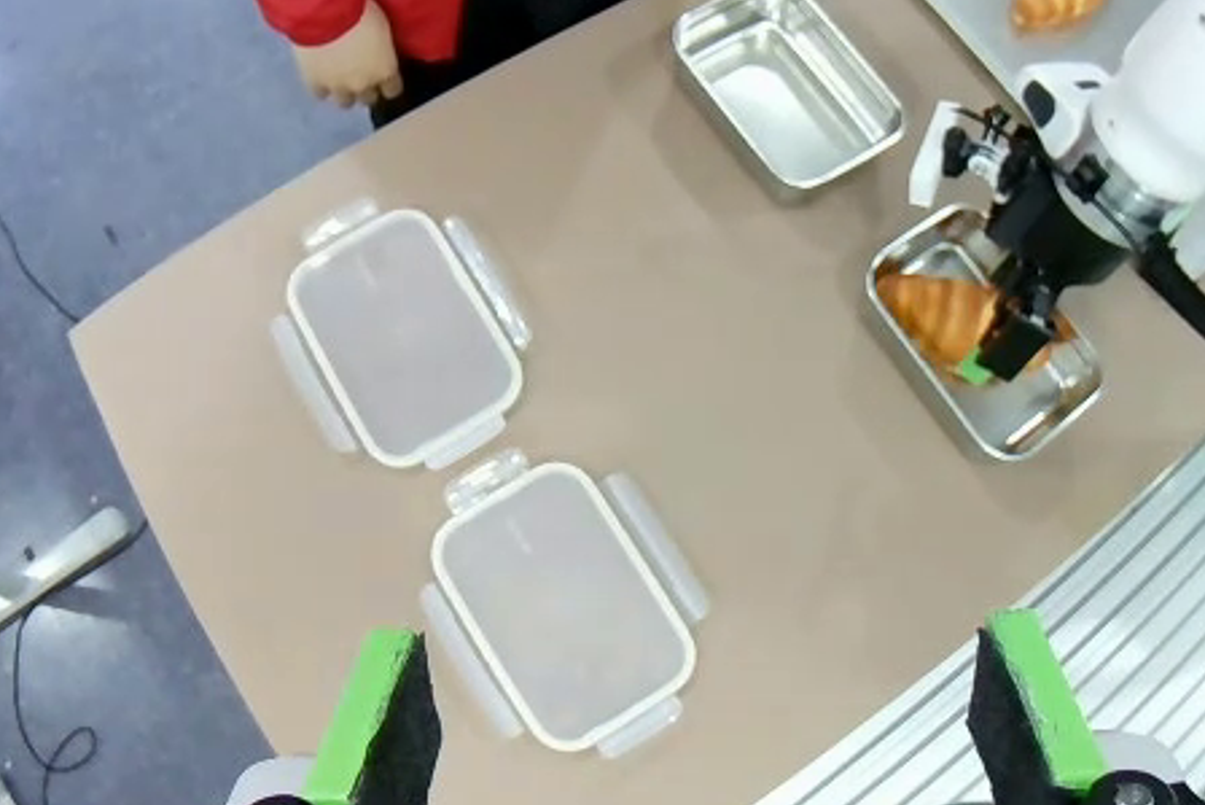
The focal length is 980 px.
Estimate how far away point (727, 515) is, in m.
0.699
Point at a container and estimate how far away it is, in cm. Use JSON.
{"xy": [563, 596], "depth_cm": 67.0}
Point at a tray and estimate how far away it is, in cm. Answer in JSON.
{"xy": [778, 76], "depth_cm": 80.8}
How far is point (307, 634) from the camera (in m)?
0.643
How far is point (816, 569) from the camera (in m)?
0.694
